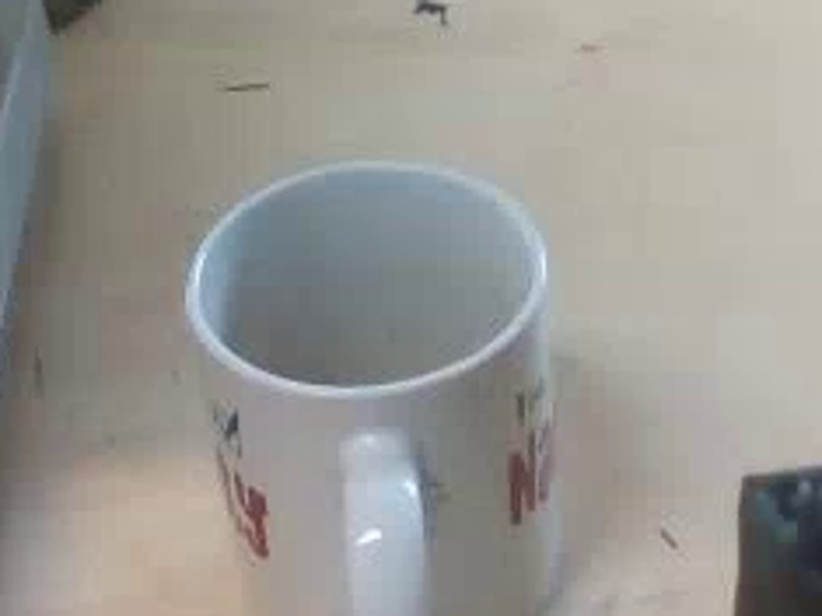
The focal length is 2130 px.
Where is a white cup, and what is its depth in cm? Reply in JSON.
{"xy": [369, 306], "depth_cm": 52.7}
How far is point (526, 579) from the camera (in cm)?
50.1
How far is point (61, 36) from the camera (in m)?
0.747
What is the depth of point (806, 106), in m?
0.661
